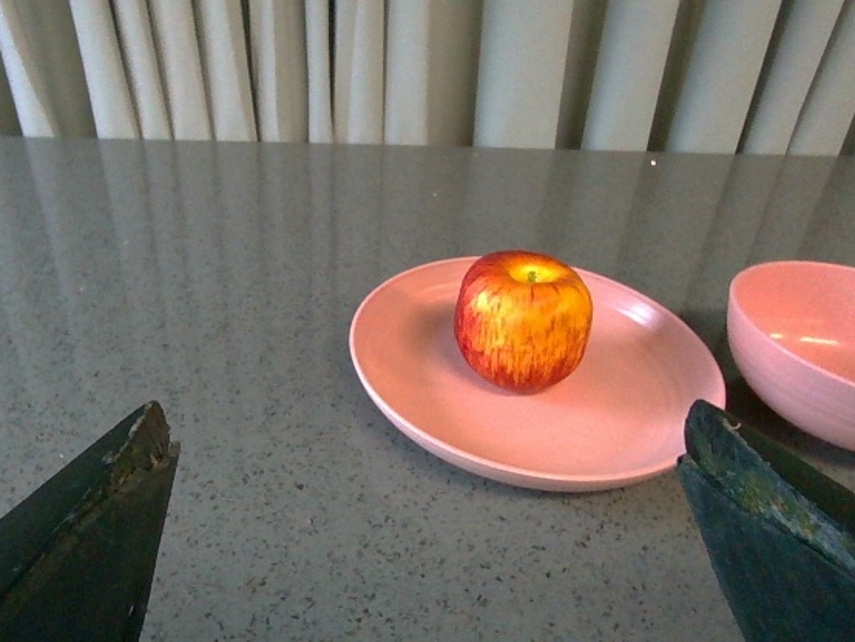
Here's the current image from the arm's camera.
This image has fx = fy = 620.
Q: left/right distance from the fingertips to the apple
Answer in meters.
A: right 0.071 meters
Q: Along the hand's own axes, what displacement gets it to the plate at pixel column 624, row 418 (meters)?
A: right 0.127 meters, down 0.150 meters, forward 0.160 meters
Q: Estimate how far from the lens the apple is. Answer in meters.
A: 0.300 meters
